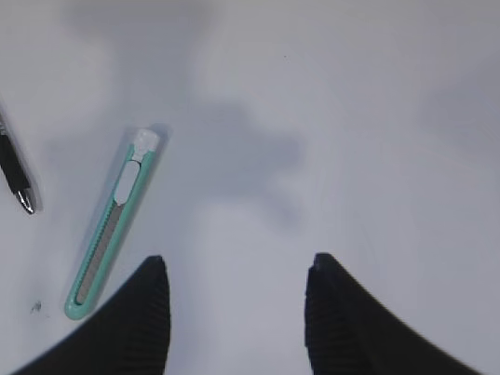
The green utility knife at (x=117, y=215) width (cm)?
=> The green utility knife at (x=117, y=215): about 1.7 centimeters.
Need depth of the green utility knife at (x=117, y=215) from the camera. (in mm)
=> 291 millimeters, roughly.
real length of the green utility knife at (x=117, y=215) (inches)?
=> About 5.0 inches.
